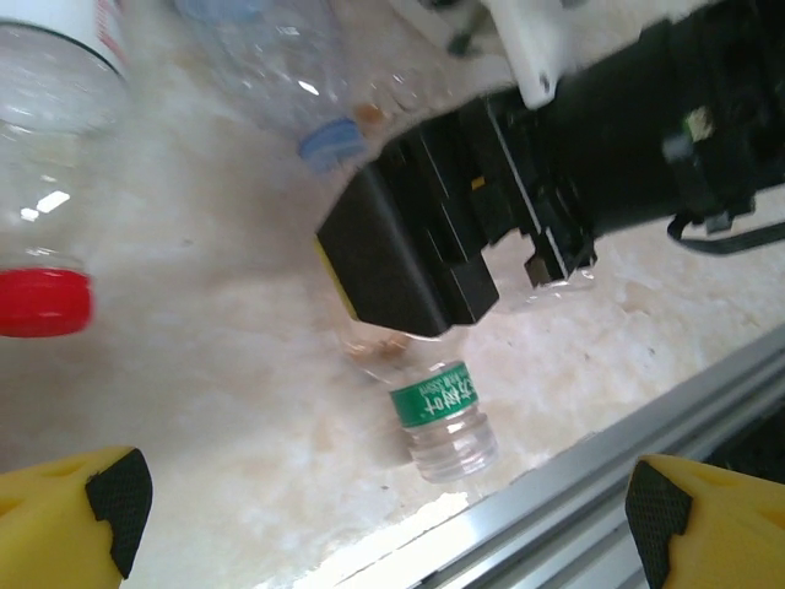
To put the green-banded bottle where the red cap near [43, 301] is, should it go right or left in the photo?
left
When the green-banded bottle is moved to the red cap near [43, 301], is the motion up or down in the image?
up
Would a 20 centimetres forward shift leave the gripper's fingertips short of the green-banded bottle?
nope
